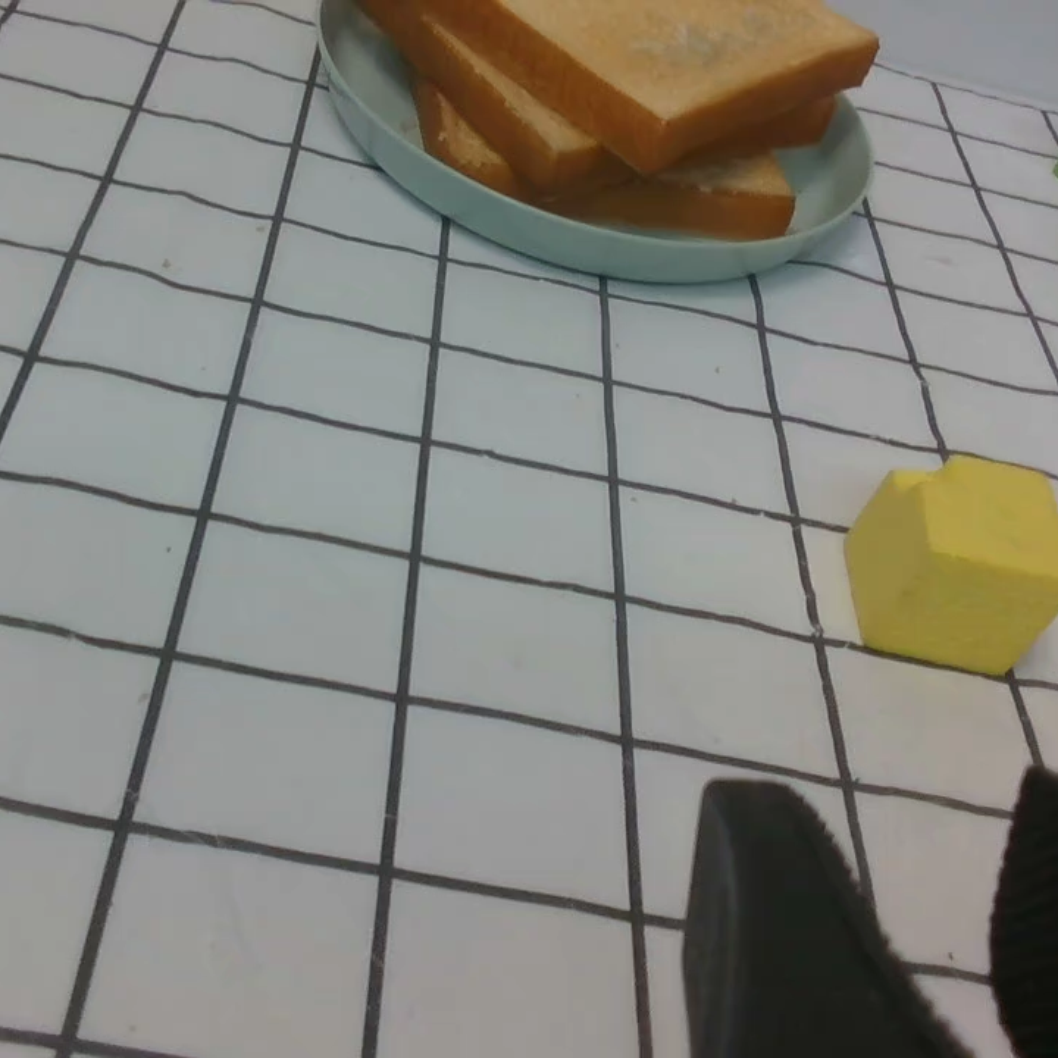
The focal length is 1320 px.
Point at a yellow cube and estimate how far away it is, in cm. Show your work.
Pixel: (960, 566)
Endpoints: (940, 664), (985, 459)
Apparent size = sqrt((985 - 940)^2 + (664 - 459)^2) = 210 px
True size: about 4.9 cm
Depth = focal length * true size / apparent size = 1320 * 4.9 / 210 = 30.8 cm
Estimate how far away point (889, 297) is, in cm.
41.7
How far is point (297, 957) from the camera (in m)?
0.23
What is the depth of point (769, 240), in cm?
39.2
